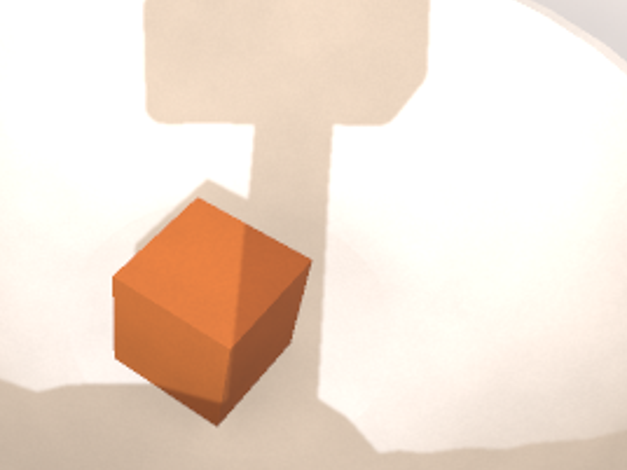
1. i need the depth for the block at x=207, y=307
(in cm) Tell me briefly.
Roughly 16.9 centimetres.
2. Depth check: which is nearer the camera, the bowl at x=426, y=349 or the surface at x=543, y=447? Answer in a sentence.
The surface at x=543, y=447 is nearer.
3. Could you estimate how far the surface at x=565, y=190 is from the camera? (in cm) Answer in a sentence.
Its depth is about 21.5 centimetres.
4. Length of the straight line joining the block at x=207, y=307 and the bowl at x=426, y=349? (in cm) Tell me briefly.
Somewhere around 6.0 centimetres.
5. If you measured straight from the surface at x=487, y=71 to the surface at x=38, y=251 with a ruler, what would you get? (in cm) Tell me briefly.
About 11.7 centimetres.
